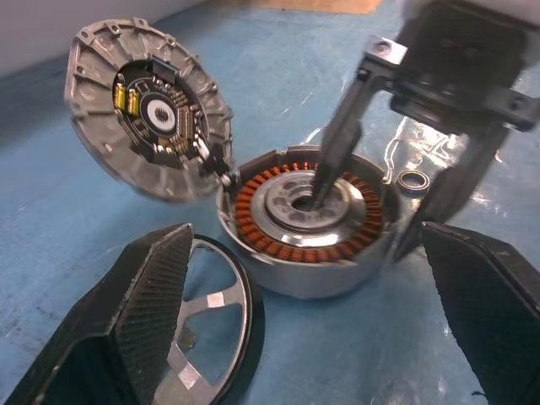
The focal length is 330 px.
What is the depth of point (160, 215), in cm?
20.7
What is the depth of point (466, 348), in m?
0.08
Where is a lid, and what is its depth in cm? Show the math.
Location: (153, 116)
Edges: (88, 26), (206, 195)
Apparent size = sqrt((206 - 88)**2 + (195 - 26)**2) = 206 px
Physical size ~ 9.2 cm
Depth = focal length * physical size / apparent size = 330 * 9.2 / 206 = 14.7 cm
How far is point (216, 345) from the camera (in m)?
0.14
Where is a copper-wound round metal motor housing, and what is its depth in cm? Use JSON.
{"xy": [300, 252], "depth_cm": 14.8}
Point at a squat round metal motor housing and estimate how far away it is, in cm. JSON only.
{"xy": [300, 280], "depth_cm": 14.5}
